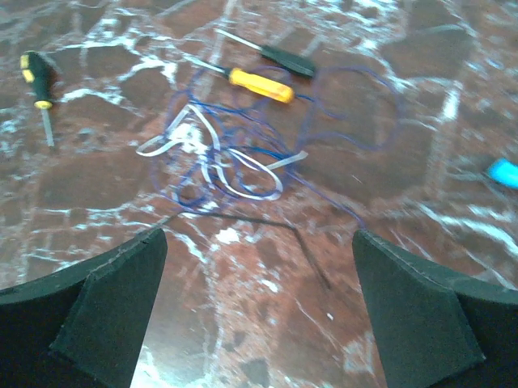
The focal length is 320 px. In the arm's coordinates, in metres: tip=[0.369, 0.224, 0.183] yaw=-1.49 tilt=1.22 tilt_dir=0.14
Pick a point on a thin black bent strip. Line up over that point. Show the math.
Thin black bent strip: at (275, 222)
Spot straight below the gripper: (282, 272)
Gap right in the image ≈ -0.005 m
Gap up in the image ≈ 0.050 m
Image right, in the arm's axes = (cos(yaw), sin(yaw)) = (cos(-1.49), sin(-1.49)) = (0.081, -0.997)
Image up, in the arm's axes = (-sin(yaw), cos(yaw)) = (0.997, 0.081)
Move = gap right × image right + gap up × image up = -0.005 × (0.081, -0.997) + 0.050 × (0.997, 0.081) = (0.049, 0.009) m
Target = tip + move = (0.369, 0.224) + (0.049, 0.009) = (0.418, 0.233) m
Length of the move = √(0.049² + 0.009²) = 0.050 m
Already lined up (within 0.02 m)? 0.050 ≥ 0.02, so no
